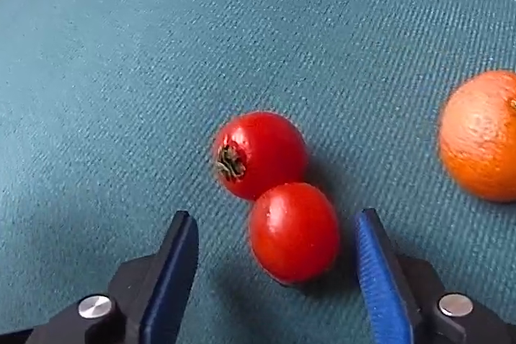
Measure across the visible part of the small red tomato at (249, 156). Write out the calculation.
Actual size: about 2.7 cm
Endpoints: (215, 171), (300, 135)
Size in the image = sqrt((300 - 215)^2 + (171 - 135)^2) = 92 px
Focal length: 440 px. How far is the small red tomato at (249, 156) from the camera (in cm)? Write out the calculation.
Distance = focal length * actual size / size in the image = 440 * 2.7 / 92 = 12.9 cm
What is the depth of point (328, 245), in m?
0.111
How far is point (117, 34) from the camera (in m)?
0.209
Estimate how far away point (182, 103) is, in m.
0.173
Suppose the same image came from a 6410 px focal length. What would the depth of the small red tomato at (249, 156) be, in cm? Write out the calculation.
Distance = focal length * actual size / size in the image = 6410 * 2.7 / 92 = 188.1 cm
